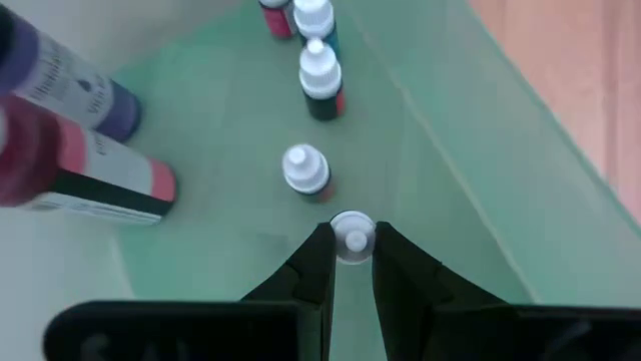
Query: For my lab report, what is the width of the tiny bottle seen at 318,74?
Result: ~1.7cm
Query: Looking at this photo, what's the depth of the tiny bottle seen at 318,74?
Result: ~12.8cm
